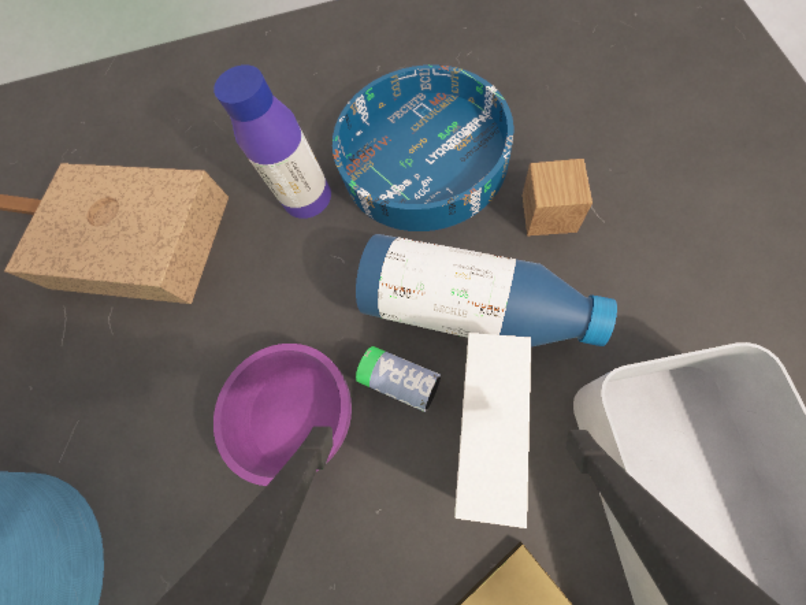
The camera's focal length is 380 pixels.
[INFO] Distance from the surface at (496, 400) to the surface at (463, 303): 2.5 in
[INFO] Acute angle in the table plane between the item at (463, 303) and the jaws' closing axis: 14°
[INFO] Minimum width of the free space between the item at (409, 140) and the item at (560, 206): 0.7 in
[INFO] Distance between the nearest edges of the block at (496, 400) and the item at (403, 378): 0.6 in
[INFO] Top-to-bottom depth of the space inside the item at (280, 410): 1.0 in
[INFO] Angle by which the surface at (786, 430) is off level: 90°
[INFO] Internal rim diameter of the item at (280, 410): 3.1 in
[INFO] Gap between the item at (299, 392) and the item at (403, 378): 0.3 in
